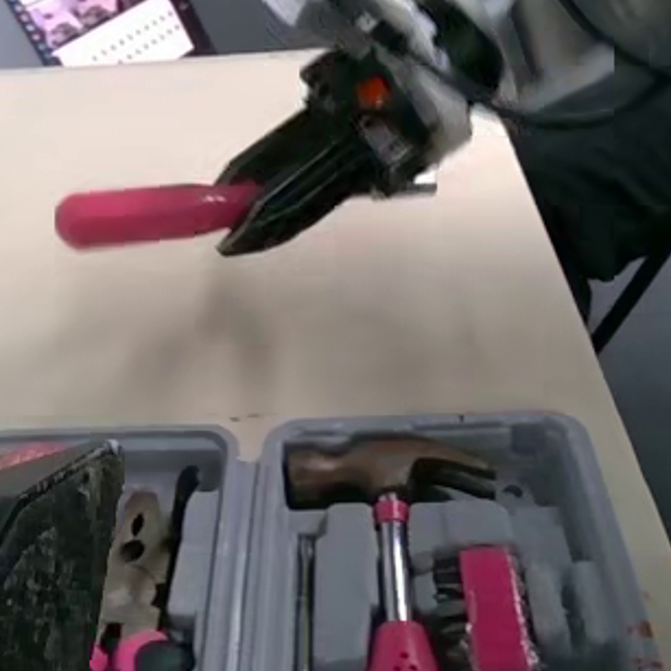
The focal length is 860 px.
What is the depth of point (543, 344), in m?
0.384
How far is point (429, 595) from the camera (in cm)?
26.9
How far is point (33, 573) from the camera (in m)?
0.074
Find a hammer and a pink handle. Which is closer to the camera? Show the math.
Hammer: at (381, 468), depth ≈ 30.2 cm
Pink handle: at (186, 210), depth ≈ 34.9 cm
Compare the depths: 30.2 < 34.9
Answer: hammer
